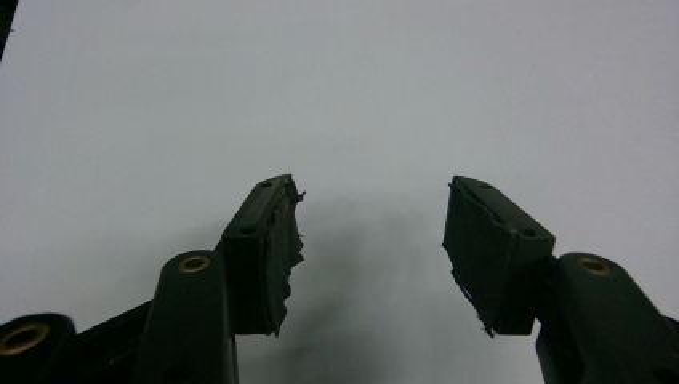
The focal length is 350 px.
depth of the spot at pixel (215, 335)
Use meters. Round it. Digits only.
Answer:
0.05
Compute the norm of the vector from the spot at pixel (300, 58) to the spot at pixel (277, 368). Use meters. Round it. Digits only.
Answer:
0.17
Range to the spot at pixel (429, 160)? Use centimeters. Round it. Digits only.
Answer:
17
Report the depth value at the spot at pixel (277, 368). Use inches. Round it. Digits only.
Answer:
5
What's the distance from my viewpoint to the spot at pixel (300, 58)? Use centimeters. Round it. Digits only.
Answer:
21
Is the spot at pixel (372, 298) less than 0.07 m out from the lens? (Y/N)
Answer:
N
